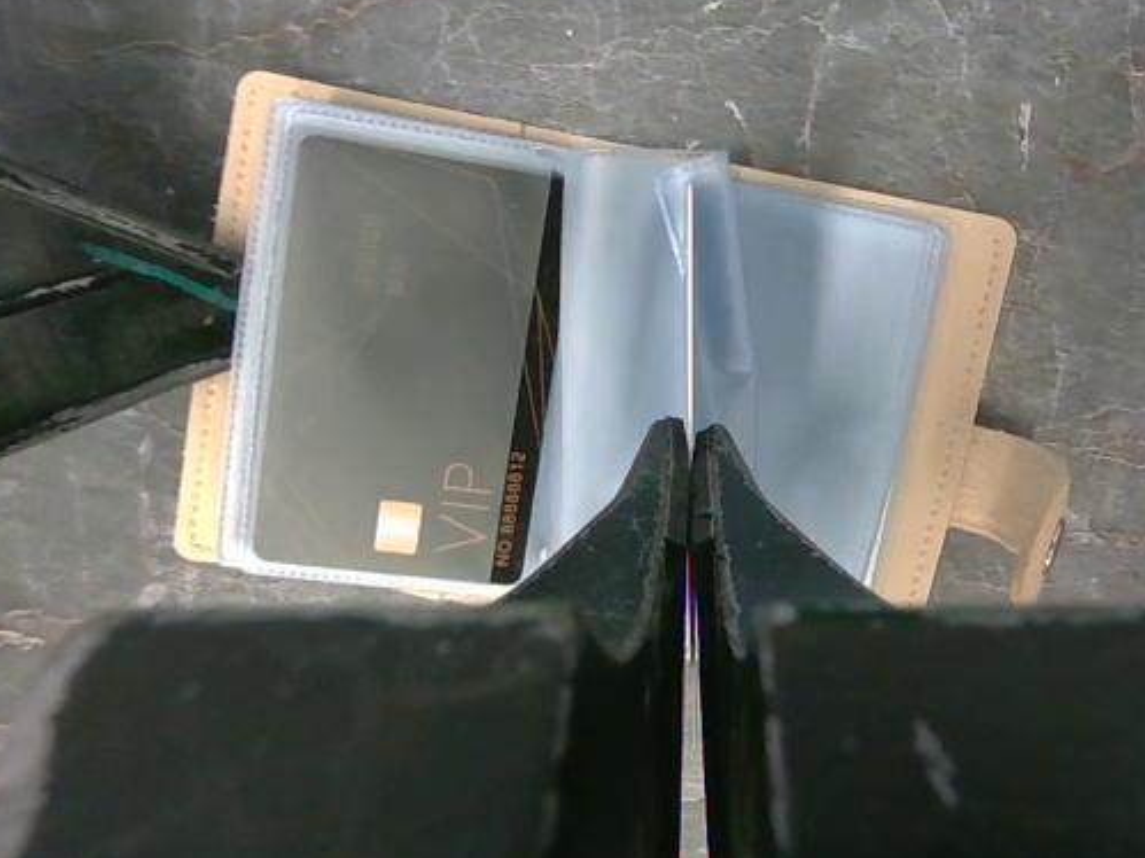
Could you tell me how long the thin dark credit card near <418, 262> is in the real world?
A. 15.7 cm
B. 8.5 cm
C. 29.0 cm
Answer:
B
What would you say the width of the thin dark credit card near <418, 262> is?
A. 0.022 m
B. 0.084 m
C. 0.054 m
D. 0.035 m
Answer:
C
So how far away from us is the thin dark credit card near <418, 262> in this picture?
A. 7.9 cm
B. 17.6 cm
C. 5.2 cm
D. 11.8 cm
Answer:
B
